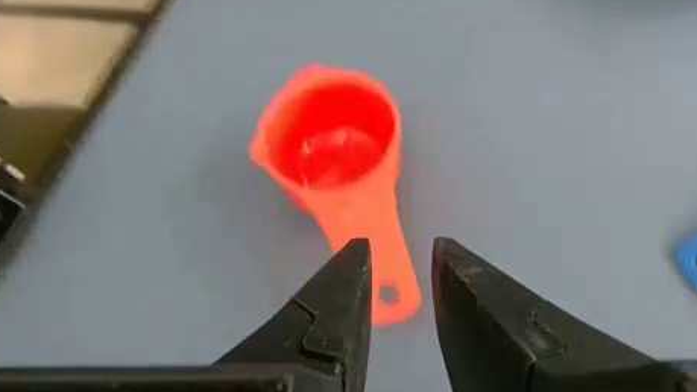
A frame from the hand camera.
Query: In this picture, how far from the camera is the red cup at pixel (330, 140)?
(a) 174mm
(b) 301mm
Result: (b)
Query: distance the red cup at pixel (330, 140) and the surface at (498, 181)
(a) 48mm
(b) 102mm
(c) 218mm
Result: (b)
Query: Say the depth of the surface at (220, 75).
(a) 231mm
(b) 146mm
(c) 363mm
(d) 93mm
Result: (c)
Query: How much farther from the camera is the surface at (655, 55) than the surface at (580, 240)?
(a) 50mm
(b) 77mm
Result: (a)
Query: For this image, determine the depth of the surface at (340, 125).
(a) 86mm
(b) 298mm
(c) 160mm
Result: (b)
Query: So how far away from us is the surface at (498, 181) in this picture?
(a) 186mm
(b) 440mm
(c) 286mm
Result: (c)
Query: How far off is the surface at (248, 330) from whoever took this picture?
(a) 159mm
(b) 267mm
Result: (b)
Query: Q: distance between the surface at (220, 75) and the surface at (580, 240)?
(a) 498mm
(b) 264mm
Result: (b)
